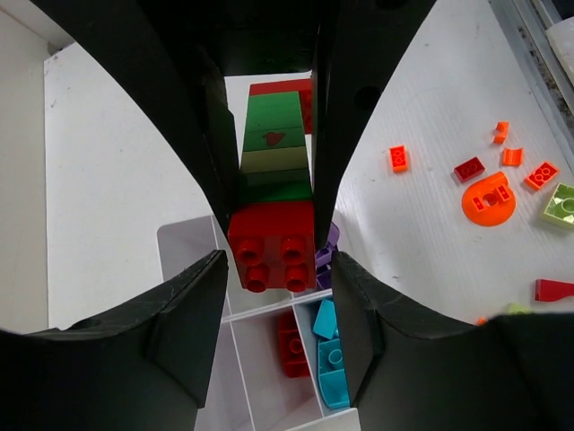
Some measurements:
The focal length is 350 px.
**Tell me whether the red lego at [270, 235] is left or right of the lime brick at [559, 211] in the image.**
Left

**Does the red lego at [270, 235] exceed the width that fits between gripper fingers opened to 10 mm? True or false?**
True

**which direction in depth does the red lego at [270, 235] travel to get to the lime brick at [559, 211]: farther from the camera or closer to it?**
Farther

